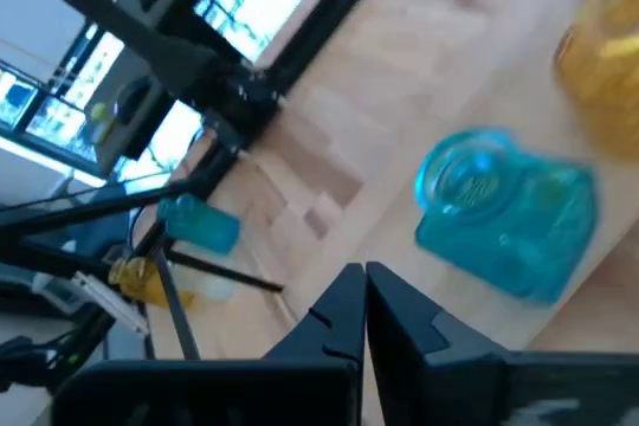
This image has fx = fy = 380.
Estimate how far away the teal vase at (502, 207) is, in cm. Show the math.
Actual span ≈ 6.5 cm
Endpoints: (474, 274), (527, 152)
Span in pixels = sqrt((527 - 474)^2 + (274 - 152)^2) = 133 px
Distance = focal length * actual span / span in pixels = 380 * 6.5 / 133 = 18.6 cm
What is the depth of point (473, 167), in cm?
18.3
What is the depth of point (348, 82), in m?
0.538
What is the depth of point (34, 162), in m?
2.997
